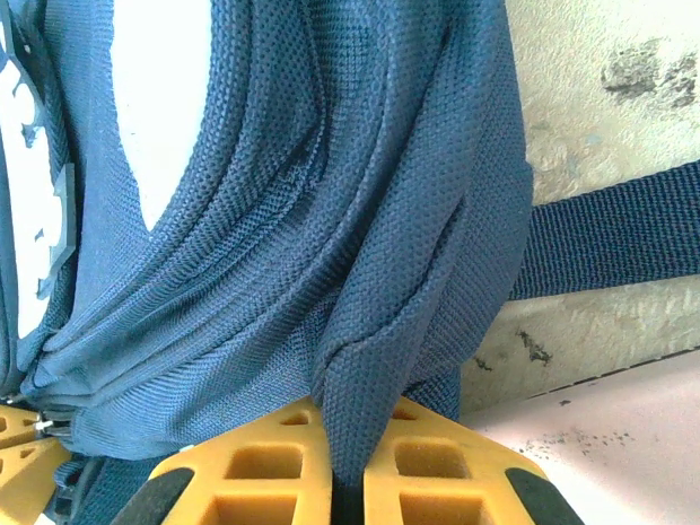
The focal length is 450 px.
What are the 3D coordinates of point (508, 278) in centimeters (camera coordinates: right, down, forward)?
(3.4, 0.3, 9.7)

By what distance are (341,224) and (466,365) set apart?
0.08 metres

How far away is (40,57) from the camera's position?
146 millimetres

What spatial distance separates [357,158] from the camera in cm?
7.5

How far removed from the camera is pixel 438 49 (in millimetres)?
72

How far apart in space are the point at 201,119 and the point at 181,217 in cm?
1.9

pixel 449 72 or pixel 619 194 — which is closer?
pixel 449 72

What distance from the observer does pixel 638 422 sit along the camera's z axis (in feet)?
0.28

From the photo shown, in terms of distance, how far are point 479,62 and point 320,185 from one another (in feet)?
0.11

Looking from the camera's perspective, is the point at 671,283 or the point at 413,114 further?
the point at 671,283

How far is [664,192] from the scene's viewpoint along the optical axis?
0.10 m

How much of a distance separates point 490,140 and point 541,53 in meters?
0.05

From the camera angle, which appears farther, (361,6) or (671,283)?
(671,283)

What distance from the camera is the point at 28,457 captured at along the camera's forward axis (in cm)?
20.3

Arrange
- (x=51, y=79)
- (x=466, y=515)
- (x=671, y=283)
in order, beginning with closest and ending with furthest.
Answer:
(x=466, y=515)
(x=671, y=283)
(x=51, y=79)

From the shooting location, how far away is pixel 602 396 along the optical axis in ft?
0.29

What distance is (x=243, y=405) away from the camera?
110 mm

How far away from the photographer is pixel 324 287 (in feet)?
0.28

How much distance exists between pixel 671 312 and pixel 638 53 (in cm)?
6.1

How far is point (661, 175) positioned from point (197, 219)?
4.05 inches

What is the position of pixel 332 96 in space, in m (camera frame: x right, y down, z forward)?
(-0.003, -0.029, 0.078)

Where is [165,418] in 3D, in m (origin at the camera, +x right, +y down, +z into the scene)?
(-0.051, 0.043, 0.121)

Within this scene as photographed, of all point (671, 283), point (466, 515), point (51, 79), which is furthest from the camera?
point (51, 79)
